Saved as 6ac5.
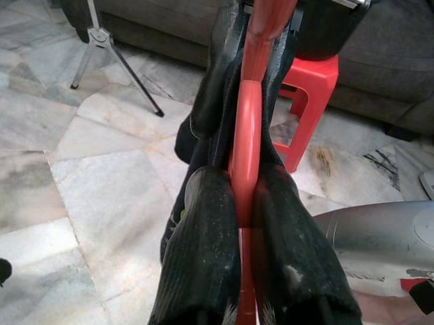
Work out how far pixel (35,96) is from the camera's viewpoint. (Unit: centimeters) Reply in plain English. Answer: Its depth is about 113.0 centimeters.
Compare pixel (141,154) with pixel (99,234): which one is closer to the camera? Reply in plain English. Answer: Pixel (99,234) is the nearer one.
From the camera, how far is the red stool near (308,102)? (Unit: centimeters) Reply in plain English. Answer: That's 89.6 centimeters.
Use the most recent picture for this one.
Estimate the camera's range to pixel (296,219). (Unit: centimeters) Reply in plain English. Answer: Roughly 6.4 centimeters from the viewpoint.
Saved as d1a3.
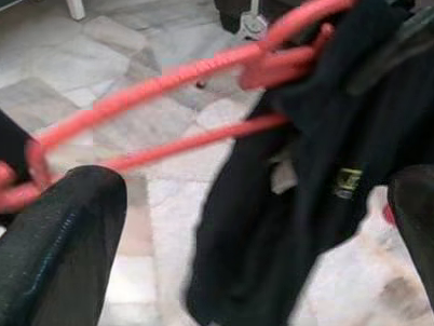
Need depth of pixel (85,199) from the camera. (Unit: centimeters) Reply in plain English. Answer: Approximately 8.0 centimeters.
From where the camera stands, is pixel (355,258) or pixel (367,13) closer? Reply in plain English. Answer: Pixel (367,13) is closer.
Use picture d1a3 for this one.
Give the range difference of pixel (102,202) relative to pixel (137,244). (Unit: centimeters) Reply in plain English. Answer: Something like -93.9 centimeters.
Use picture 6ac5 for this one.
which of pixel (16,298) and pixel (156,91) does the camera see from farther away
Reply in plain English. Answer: Probably pixel (156,91).
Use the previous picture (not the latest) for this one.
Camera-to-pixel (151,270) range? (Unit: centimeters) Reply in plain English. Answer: 83.1 centimeters from the camera.
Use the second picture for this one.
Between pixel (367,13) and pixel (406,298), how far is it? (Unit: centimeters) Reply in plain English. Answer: That's roughly 87.6 centimeters.
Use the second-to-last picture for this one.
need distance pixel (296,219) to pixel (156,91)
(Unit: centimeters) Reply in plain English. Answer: It's about 126.9 centimeters.
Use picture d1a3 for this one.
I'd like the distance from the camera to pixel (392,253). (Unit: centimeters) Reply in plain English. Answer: I'd estimate 102.3 centimeters.
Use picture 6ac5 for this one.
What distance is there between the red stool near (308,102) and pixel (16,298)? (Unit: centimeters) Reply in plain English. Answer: Roughly 103.0 centimeters.
